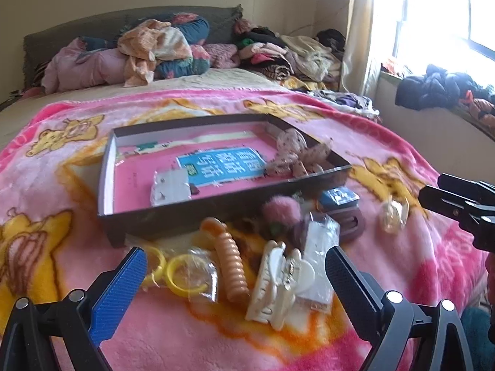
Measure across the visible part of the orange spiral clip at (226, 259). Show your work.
True size ≈ 1.8 cm
Edge pixels: (219, 262), (240, 254)
Apparent size = sqrt((240 - 219)^2 + (262 - 254)^2) = 22 px
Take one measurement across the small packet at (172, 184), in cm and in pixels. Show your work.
True size ≈ 4.5 cm
Edge pixels: (150, 189), (188, 182)
Apparent size = sqrt((188 - 150)^2 + (189 - 182)^2) = 39 px
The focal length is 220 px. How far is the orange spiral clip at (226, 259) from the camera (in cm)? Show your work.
Depth = focal length * true size / apparent size = 220 * 1.8 / 22 = 18.0 cm
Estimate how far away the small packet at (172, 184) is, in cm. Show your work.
Depth = focal length * true size / apparent size = 220 * 4.5 / 39 = 25.4 cm
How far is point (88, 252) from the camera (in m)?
0.171
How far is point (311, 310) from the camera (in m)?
0.156
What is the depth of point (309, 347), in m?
0.129
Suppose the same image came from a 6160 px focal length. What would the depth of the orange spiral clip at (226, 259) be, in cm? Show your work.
Depth = focal length * true size / apparent size = 6160 * 1.8 / 22 = 504.0 cm
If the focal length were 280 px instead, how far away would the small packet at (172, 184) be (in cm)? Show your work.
Depth = focal length * true size / apparent size = 280 * 4.5 / 39 = 32.3 cm
